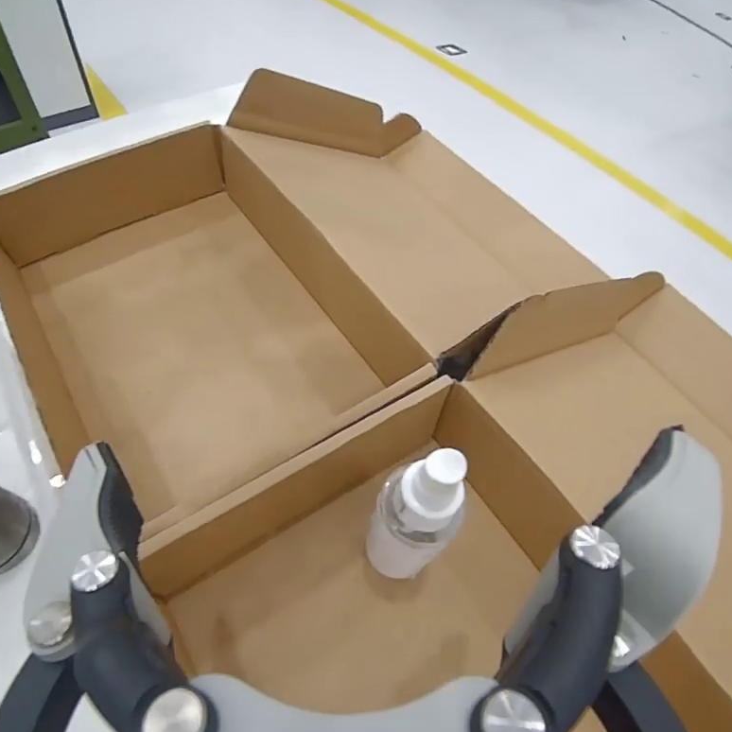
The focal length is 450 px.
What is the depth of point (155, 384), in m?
0.341
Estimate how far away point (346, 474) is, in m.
0.284
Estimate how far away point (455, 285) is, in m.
0.351
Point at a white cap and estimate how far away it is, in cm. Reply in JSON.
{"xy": [432, 485], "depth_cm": 17.0}
